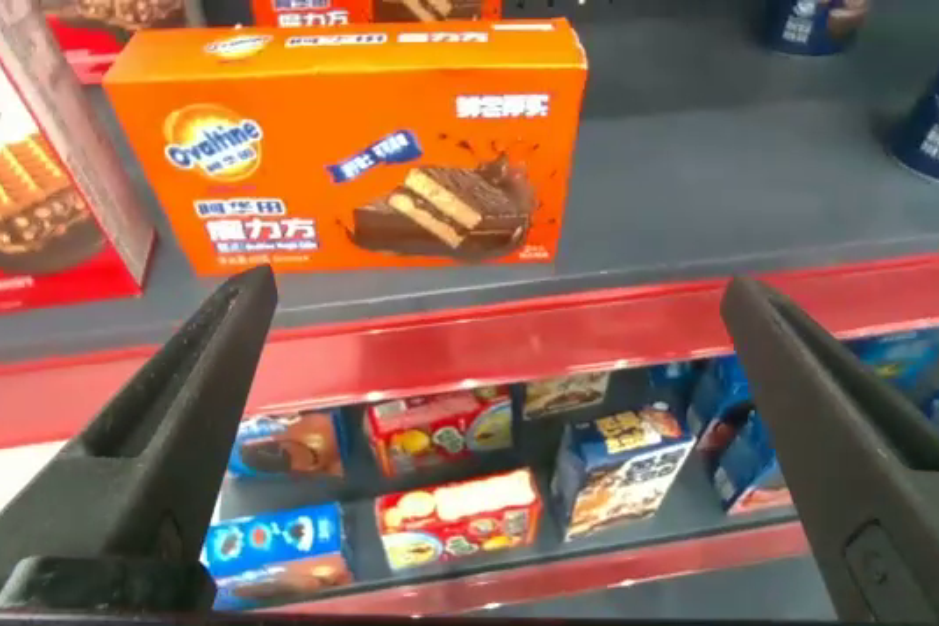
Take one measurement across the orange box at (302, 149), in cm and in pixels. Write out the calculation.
Physical size ~ 16.8 cm
Opposite edges: (136, 154), (573, 141)
Apparent size = sqrt((573 - 136)**2 + (154 - 141)**2) = 437 px
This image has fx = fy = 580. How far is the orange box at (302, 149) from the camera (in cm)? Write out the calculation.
Distance = focal length * physical size / apparent size = 580 * 16.8 / 437 = 22.3 cm
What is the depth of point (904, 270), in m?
0.289
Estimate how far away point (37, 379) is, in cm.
24.8
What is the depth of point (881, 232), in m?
0.294
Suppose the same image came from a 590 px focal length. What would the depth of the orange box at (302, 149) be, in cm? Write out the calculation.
Distance = focal length * physical size / apparent size = 590 * 16.8 / 437 = 22.7 cm
